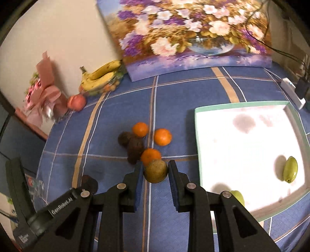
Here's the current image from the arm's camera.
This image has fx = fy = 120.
I need to know which of the small round olive-brown fruit at [155, 171] and pixel [220, 63] is farther from the camera.
Answer: Pixel [220, 63].
How far is pixel [180, 39] from me, looking through this camera?
Answer: Approximately 0.284 metres.
How far away does pixel [206, 103] sit from the point where this was shot?
Answer: Approximately 0.261 metres.
which one closer to camera, pixel [229, 176] or the fruit dish at [102, 74]?
Answer: Pixel [229, 176].
Tell me the distance from the camera to pixel [93, 47].
Answer: Approximately 0.361 metres.
Of the two, pixel [90, 97] and pixel [201, 72], which is closest to the camera?
Answer: Pixel [201, 72].
